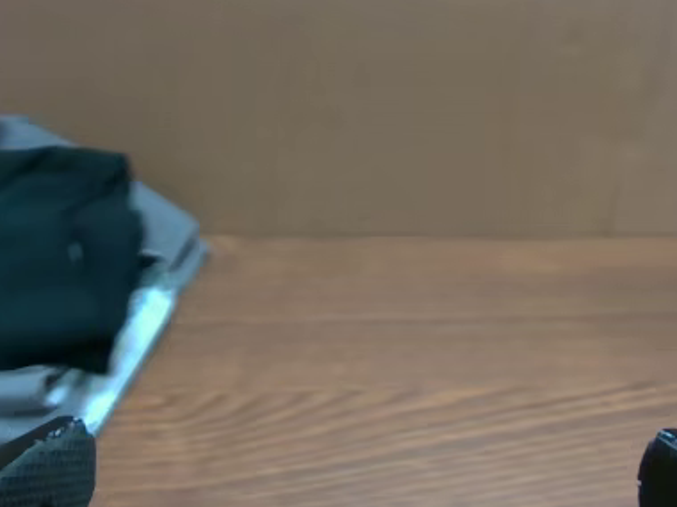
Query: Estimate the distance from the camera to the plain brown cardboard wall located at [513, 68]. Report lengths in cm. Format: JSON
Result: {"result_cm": 56.0}
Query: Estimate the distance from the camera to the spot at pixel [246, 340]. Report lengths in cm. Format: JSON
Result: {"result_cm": 47.8}
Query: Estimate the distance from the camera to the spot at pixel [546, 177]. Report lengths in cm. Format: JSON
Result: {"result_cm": 62.4}
